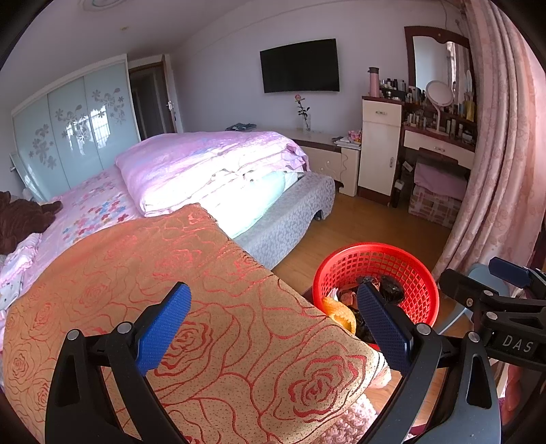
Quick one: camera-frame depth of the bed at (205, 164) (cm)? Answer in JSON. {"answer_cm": 76.7}
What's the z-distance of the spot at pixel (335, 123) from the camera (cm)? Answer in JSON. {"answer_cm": 175.5}
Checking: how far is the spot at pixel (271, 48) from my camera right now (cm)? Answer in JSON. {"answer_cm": 165.4}
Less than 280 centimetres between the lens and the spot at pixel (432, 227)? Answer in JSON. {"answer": true}
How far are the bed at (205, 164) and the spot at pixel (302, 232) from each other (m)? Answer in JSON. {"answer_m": 0.630}
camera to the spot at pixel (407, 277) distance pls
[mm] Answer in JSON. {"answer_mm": 320}
